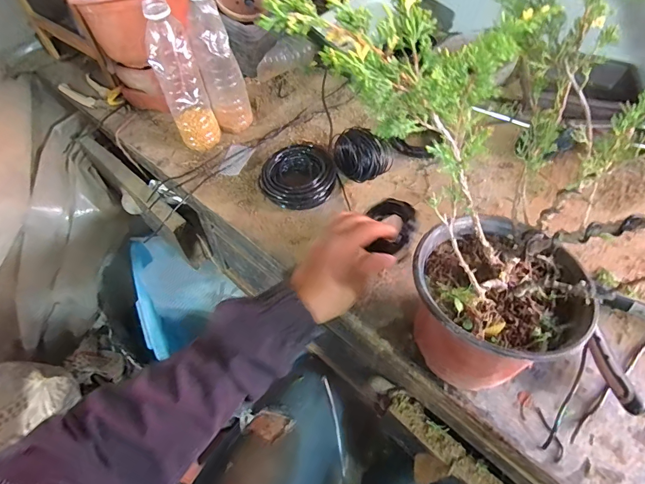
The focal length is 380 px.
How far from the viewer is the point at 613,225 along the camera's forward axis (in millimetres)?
264

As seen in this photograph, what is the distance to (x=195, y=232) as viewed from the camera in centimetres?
63.6

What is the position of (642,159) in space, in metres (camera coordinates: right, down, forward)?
(0.436, -0.114, 0.530)

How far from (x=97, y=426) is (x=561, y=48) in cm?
48.1

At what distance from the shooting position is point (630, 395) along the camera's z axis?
1.137 feet

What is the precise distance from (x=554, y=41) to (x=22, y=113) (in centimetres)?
84.5

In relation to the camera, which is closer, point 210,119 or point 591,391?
point 591,391

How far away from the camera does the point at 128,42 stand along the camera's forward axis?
53.4cm

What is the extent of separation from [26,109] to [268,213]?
56.0 centimetres

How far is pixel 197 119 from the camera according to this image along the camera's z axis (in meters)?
0.554

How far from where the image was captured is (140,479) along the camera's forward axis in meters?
0.318

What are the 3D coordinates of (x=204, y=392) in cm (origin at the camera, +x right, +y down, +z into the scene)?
(-10.5, 13.2, 34.9)

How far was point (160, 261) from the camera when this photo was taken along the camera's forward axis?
754 mm

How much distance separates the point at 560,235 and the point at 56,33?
0.913m

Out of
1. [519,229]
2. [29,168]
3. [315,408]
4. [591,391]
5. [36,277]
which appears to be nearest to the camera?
[519,229]

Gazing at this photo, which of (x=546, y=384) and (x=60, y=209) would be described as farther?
(x=60, y=209)

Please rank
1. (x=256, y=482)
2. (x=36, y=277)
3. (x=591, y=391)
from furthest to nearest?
(x=36, y=277)
(x=256, y=482)
(x=591, y=391)

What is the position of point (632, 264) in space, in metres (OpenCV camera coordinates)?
(0.354, 0.024, 0.451)

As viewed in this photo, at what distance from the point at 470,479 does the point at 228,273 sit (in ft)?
1.487

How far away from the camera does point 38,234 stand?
0.673m

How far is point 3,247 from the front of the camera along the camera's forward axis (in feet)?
1.970

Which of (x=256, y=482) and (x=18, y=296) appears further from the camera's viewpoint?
(x=18, y=296)

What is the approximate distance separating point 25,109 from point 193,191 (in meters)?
0.446
